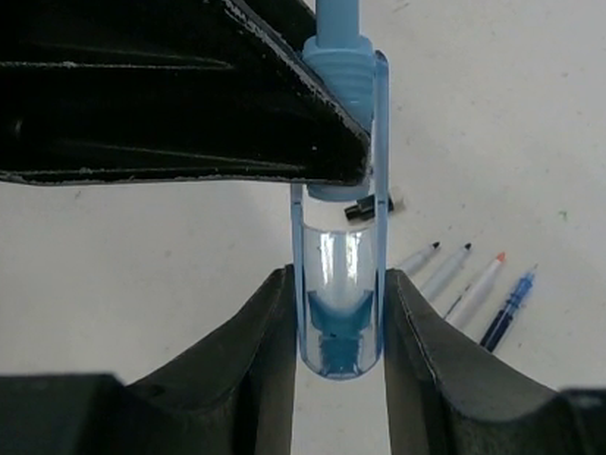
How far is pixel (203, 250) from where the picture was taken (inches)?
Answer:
Depth: 16.5 inches.
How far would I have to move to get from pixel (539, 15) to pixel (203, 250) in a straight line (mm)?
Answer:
Just about 315 millimeters.
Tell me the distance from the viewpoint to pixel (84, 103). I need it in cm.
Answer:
Approximately 11.8 centimeters.
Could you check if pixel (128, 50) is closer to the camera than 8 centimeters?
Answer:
No
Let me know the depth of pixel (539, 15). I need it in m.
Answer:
Looks like 0.432 meters.
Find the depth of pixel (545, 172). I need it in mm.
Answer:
Maybe 385 millimeters.
